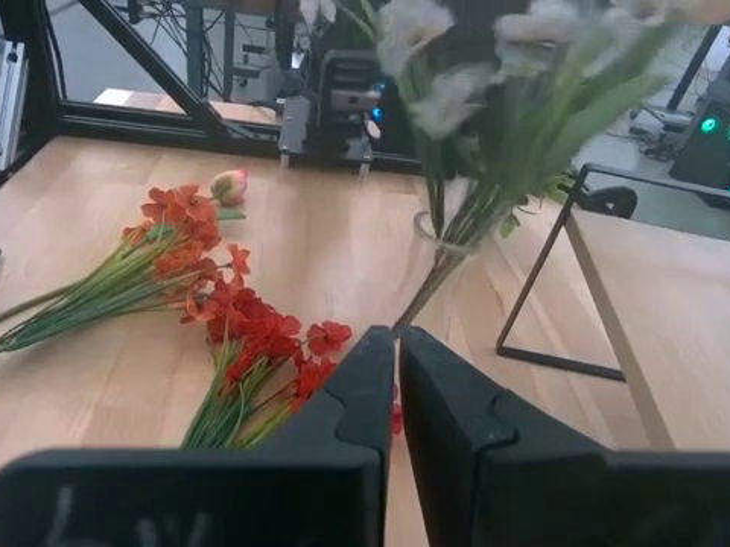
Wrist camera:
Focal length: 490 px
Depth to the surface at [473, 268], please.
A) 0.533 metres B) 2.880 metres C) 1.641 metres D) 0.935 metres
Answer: A)
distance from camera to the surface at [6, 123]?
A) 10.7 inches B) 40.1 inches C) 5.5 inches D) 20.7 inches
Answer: D)
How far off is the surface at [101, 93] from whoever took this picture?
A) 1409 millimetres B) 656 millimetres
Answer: B)
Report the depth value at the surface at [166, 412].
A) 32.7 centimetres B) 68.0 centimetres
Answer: A)
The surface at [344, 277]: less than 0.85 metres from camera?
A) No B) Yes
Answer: B)
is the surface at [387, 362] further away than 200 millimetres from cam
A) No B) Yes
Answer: A)
